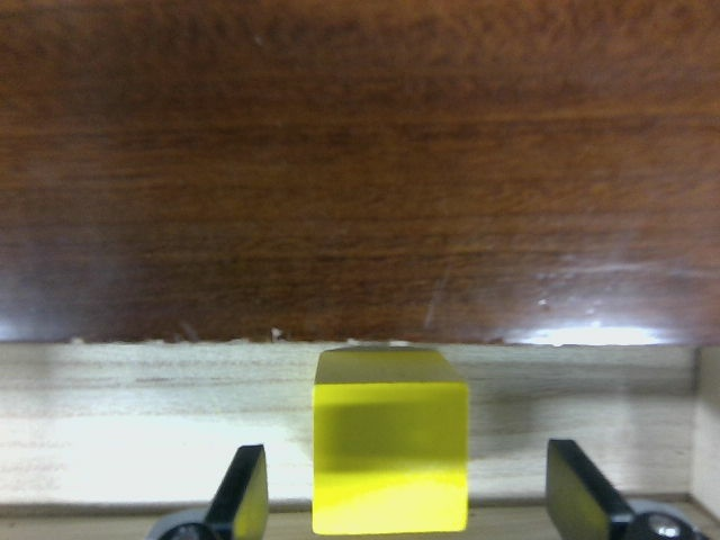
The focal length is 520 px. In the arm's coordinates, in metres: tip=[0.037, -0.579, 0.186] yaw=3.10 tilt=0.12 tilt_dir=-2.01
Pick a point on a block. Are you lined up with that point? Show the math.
Block: at (388, 405)
Where the gripper would land: (402, 456)
Offset right in the image ≈ -0.005 m
Offset up in the image ≈ 0.016 m
Image right, in the arm's axes = (cos(yaw), sin(yaw)) = (cos(3.10), sin(3.10)) = (-0.999, 0.042)
Image up, in the arm's axes = (-sin(yaw), cos(yaw)) = (-0.042, -0.999)
Move = offset right × image right + offset up × image up = -0.005 × (-0.999, 0.042) + 0.016 × (-0.042, -0.999) = (0.004, -0.016) m
Target = tip + move = (0.037, -0.579) + (0.004, -0.016) = (0.041, -0.595) m
Distance to move = √(0.004² + (-0.016)²) = 0.016 m
Lined up (within 0.02 m)? 0.016 < 0.02, so yes
